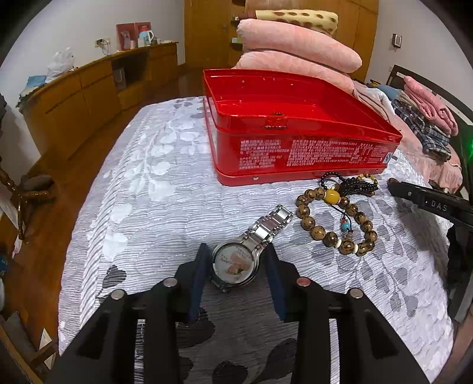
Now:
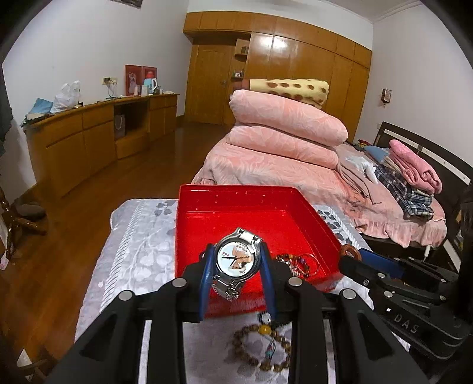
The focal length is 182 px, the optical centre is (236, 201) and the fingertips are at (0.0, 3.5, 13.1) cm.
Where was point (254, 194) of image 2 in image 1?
[282, 81]
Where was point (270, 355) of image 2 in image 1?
[349, 228]
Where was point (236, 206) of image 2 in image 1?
[264, 94]
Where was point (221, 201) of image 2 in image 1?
[248, 87]
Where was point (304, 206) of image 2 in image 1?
[339, 96]
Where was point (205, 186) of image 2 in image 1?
[230, 71]
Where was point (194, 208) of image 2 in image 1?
[219, 97]
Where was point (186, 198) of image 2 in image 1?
[210, 85]
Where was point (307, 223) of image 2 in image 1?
[345, 113]
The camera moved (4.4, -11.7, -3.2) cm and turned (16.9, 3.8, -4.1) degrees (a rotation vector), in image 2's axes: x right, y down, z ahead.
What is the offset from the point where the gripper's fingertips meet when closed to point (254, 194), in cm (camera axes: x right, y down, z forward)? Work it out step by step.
Same point in image 1: (282, 81)
Lens distortion: too large to triangulate
Depth: about 38.2 cm
Right of the camera = (x - centre x) * depth / focal length = (254 - 236) * 38.2 / 182 = 3.8 cm
Down from the camera = (y - centre y) * depth / focal length = (194 - 201) * 38.2 / 182 = -1.5 cm
Offset = (right, down, depth) - fingertips = (3.8, -1.5, 38.2) - (0.0, 3.5, 13.1) = (3.8, -5.0, 25.1) cm
Is that point where the fingertips would close? no
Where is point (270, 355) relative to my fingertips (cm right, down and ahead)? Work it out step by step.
Same point in image 1: (349, 228)
Lens distortion: large, but it mostly cancels out here
Corrected for the turn = (349, 228) rotated by (-16.9, -3.8, 4.1) degrees = (339, 293)
Disparity in x = 339 - 270 = 69 px
Pixels from centre = 339 - 236 = 103 px
Depth = (focal length * move right - pixels from centre * move ahead) / disparity = (182 * 4.4 - 103 * (-3.2)) / 69 = (800.8 - (-329.6)) / 69 = 1130.4 / 69 = 16.4 cm
Right of the camera: about 4.3 cm
Down from the camera: about 19.5 cm
Offset = (right, down, depth) - fingertips = (4.3, 19.5, 16.4) - (0.0, 3.5, 13.1) = (4.3, 16.0, 3.3) cm
Is that point where the fingertips would close? no
